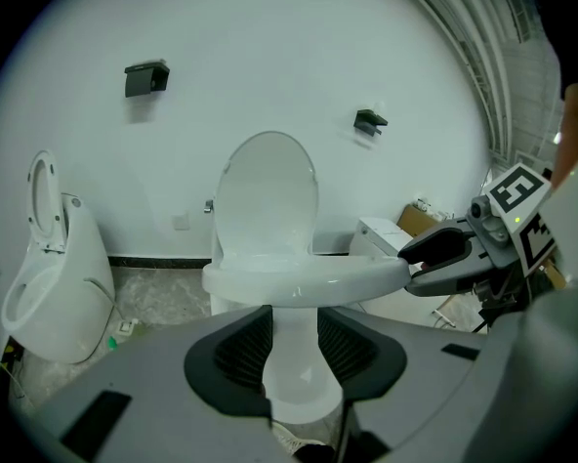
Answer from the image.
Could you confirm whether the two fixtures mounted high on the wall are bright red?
No, they are black.

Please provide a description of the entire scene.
Two white toilets with raised lids stand in front of a pale wall that carries two dark fixtures, with a stone-patterned floor below. A second gripper bearing black-and-white markers extends from the right toward the seat of the central toilet, and a white cabinet and a brown box are visible behind it. The dark jaws of the camera's own gripper appear in the foreground.

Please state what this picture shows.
The picture shows a bathroom-like area with white toilets against a pale wall, viewed from a gripper-mounted camera while another gripper reaches in from the right.

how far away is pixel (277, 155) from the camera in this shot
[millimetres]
432

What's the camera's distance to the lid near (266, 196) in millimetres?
466

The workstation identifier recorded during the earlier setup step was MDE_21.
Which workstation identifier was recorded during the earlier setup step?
MDE_21

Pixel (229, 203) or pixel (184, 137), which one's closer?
pixel (229, 203)

